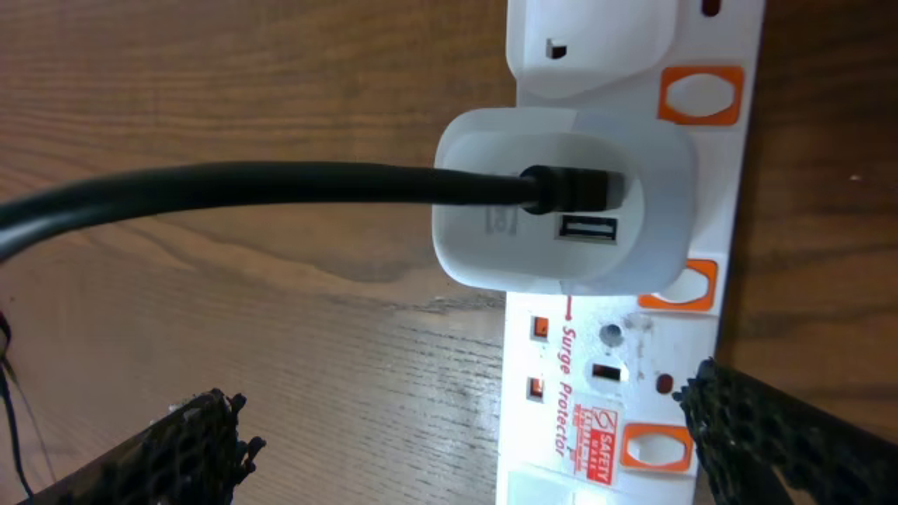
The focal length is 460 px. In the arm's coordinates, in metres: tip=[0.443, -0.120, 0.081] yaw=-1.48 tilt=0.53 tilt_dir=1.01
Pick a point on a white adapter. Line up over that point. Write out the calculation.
White adapter: pixel (612, 251)
Going straight down, the gripper lands at: (529, 331)
Offset right in the picture ≈ 0.028 m
Offset up in the picture ≈ 0.034 m
Picture right, in the arm's axes = (cos(yaw), sin(yaw)) = (cos(-1.48), sin(-1.48)) = (0.091, -0.996)
Picture up, in the arm's axes = (-sin(yaw), cos(yaw)) = (0.996, 0.091)
Move = offset right × picture right + offset up × picture up = 0.028 × (0.091, -0.996) + 0.034 × (0.996, 0.091) = (0.036, -0.025) m
New position = tip + move = (0.443, -0.120) + (0.036, -0.025) = (0.479, -0.145) m
Distance to move = √(0.036² + (-0.025)²) = 0.044 m
Lined up before moving (within 0.02 m)? 0.044 ≥ 0.02, so no
